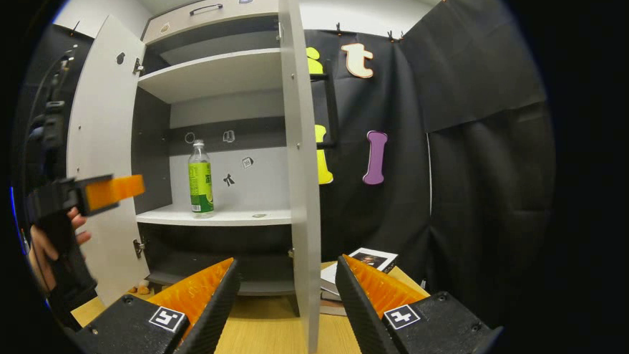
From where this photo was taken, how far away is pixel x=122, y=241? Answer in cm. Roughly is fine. 35
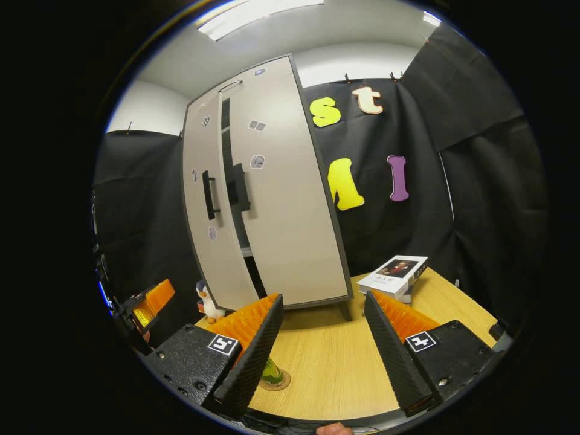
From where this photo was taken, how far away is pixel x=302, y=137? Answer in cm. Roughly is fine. 44
